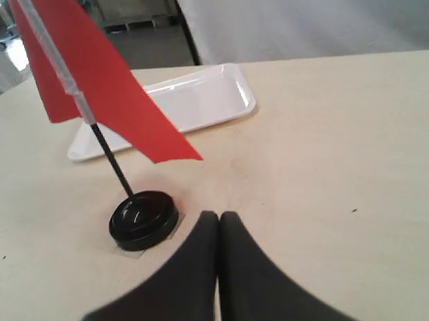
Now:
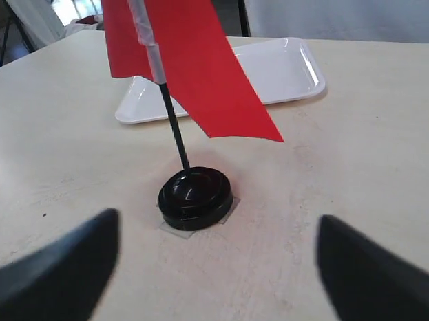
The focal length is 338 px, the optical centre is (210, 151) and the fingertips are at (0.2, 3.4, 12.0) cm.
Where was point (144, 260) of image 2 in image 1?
[99, 284]
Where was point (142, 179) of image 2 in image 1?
[95, 210]
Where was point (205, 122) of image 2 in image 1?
[147, 151]
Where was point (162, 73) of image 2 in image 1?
[91, 115]
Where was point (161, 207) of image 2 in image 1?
[112, 233]
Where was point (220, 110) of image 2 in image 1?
[152, 138]
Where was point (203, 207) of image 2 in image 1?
[150, 226]
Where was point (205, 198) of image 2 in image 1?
[151, 218]
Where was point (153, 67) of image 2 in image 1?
[82, 112]
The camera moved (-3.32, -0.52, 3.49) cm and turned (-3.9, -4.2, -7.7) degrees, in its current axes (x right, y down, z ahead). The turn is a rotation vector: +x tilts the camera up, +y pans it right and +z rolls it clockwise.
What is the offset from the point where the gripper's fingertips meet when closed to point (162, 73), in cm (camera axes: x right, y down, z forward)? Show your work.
Same point in image 1: (91, 115)
Lens distortion: small
Without the rotation = (91, 115) rotated by (3.9, 4.2, 7.7) degrees = (124, 79)
Disparity in x = 124 − 162 = -38 px
Pixels from centre = 124 − 210 = -86 px
Depth = (focal length × move right − pixels from centre × move ahead) / disparity = (338 × (-3.32) − (-86) × 3.49) / (-38) = (-1122.16 − (-300.14)) / (-38) = -822.02 / (-38) = 21.6 cm
Right of the camera = (x − centre x) × depth / focal length = (162 − 210) × 21.6 / 338 = -3.1 cm
Down from the camera = (y − centre y) × depth / focal length = (73 − 151) × 21.6 / 338 = -5.0 cm
Offset = (right, down, depth) − fingertips = (-3.1, -5.0, 21.6) − (0.2, 3.4, 12.0) = (-3.3, -8.4, 9.6) cm
Between the fingers? no
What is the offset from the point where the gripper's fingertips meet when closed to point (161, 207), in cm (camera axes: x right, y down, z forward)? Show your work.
Same point in image 1: (112, 233)
Lens distortion: small
Without the rotation = (112, 233) rotated by (3.9, 4.2, 7.7) degrees = (131, 196)
Disparity in x = 131 − 161 = -30 px
Pixels from centre = 131 − 210 = -79 px
Depth = (focal length × move right − pixels from centre × move ahead) / disparity = (338 × (-3.32) − (-79) × 3.49) / (-30) = (-1122.16 − (-275.71)) / (-30) = -846.45 / (-30) = 28.2 cm
Right of the camera = (x − centre x) × depth / focal length = (161 − 210) × 28.2 / 338 = -4.1 cm
Down from the camera = (y − centre y) × depth / focal length = (207 − 151) × 28.2 / 338 = 4.7 cm
Offset = (right, down, depth) − fingertips = (-4.1, 4.7, 28.2) − (0.2, 3.4, 12.0) = (-4.3, 1.3, 16.2) cm
Between the fingers? no
